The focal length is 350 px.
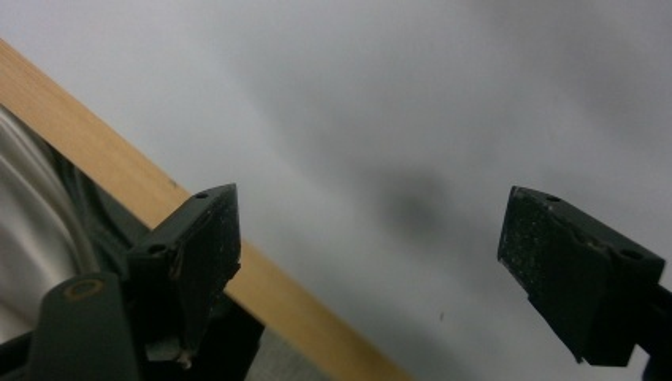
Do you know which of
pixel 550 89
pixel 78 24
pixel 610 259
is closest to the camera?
pixel 610 259

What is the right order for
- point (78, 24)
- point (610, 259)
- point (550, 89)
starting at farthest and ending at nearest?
point (78, 24) > point (550, 89) > point (610, 259)

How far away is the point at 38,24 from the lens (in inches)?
5.81

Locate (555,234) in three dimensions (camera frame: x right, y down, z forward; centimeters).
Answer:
(4.8, 1.0, 7.5)

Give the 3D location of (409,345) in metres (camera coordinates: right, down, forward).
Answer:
(0.035, 0.074, 0.163)

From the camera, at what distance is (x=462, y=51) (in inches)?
4.74

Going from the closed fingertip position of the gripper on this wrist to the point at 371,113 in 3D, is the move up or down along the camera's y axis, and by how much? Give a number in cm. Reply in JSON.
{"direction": "up", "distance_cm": 3.6}

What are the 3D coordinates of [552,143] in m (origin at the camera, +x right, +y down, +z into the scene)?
(0.079, -0.017, 0.124)

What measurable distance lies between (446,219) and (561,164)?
0.151 feet

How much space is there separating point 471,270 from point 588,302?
0.08 metres

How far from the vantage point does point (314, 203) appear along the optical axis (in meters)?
0.15

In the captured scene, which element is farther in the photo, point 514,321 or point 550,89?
point 514,321

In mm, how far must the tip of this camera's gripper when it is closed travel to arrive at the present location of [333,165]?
36

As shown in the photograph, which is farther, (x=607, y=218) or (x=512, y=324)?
(x=512, y=324)

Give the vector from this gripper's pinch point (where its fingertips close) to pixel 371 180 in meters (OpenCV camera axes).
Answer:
(0.006, -0.011, 0.029)

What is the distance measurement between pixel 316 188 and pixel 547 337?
0.12 m

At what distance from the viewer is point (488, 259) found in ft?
0.47

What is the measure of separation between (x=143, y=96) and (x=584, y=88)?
172mm

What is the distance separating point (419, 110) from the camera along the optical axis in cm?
12.9

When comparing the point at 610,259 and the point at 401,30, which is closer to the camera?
the point at 610,259

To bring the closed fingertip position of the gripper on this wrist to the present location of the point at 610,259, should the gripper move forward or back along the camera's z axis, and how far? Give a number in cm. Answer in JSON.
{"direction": "back", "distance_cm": 5.0}

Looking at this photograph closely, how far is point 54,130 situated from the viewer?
164 mm

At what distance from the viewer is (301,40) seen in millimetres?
129

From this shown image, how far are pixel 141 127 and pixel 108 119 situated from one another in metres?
0.02

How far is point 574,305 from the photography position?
0.07 meters

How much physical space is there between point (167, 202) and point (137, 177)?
0.02m

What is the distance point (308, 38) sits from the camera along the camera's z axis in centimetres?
12.9
